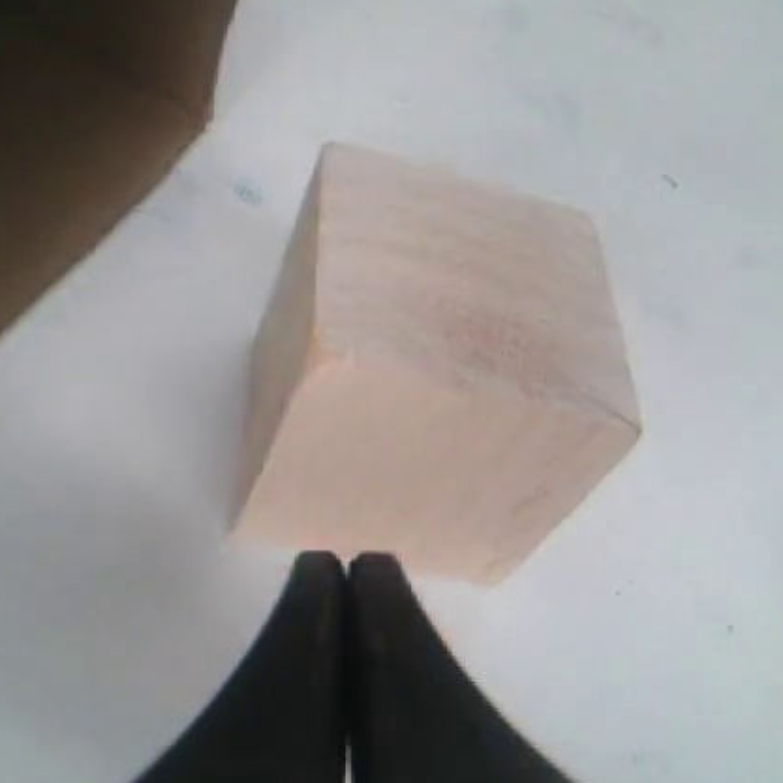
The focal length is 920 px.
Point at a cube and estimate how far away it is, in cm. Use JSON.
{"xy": [442, 400], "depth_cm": 15.5}
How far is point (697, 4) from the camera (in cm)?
47.0
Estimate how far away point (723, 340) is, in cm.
28.5
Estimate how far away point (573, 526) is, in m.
0.219
